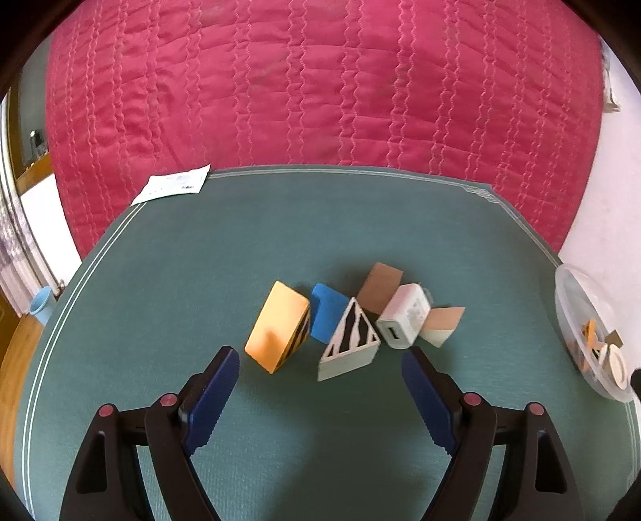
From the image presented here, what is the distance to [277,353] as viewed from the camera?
15.9 centimetres

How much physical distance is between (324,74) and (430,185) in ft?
0.958

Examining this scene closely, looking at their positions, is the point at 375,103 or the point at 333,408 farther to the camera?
the point at 375,103

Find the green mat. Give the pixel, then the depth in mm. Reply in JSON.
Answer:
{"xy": [160, 321], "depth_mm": 183}

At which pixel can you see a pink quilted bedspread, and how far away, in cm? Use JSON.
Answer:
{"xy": [321, 80], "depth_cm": 33.9}

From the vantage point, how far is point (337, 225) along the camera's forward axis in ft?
0.967

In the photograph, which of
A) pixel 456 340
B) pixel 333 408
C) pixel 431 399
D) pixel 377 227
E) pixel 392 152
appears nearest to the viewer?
pixel 431 399

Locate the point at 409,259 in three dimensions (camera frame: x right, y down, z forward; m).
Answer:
(0.094, -0.024, 0.255)

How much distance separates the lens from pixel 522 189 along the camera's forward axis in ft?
1.532

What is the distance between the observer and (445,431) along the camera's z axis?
6.1 centimetres

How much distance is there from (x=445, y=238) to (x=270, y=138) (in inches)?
14.16

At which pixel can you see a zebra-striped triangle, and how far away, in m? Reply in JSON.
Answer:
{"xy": [353, 341], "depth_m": 0.149}

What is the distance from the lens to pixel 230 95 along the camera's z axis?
13.46 inches

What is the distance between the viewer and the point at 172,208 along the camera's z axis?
32.1 cm

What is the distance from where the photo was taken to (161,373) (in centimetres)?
14.9

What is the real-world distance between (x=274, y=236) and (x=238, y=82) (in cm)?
33.6

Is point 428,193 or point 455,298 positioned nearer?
point 455,298

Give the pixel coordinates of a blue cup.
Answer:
(40, 305)

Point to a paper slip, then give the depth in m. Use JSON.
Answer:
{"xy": [172, 188], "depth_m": 0.360}

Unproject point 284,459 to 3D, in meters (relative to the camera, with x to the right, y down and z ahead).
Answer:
(-0.023, 0.107, 0.119)

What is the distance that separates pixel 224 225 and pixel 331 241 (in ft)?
0.453

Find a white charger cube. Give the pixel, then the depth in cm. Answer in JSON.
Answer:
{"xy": [405, 317], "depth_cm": 16.5}

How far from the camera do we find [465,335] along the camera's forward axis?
0.186m
